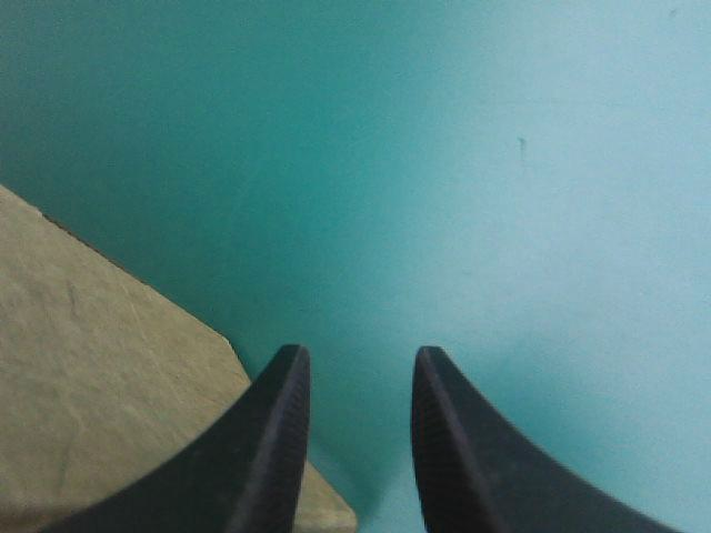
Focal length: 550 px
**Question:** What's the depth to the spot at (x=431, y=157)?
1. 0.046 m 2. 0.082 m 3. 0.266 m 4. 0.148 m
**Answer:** 3

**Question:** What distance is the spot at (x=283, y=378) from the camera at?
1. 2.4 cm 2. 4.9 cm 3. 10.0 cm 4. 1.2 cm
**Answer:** 3

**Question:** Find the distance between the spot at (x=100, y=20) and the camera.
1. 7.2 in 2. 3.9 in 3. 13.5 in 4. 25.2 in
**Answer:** 3

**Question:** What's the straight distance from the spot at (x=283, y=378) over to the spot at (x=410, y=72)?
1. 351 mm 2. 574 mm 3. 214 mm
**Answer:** 3

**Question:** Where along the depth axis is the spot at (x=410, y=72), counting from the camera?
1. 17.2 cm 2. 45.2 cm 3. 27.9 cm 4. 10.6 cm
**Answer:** 3

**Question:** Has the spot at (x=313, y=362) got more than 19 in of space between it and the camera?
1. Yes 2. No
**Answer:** 2

